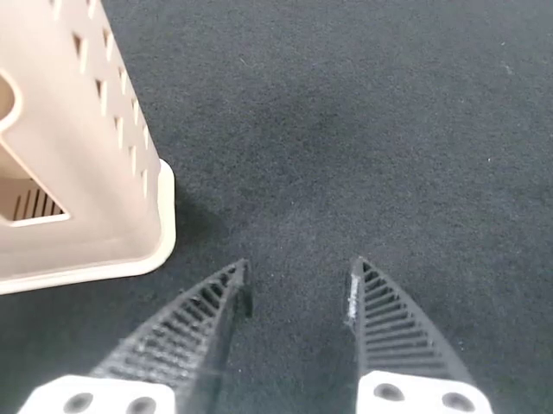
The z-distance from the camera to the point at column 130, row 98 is 6.0 inches.
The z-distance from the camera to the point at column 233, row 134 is 8.7 inches.
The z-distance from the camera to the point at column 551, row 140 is 8.5 inches.
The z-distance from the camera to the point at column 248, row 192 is 7.9 inches.
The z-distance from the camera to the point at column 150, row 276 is 7.0 inches.
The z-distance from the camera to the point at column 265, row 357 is 6.4 inches.
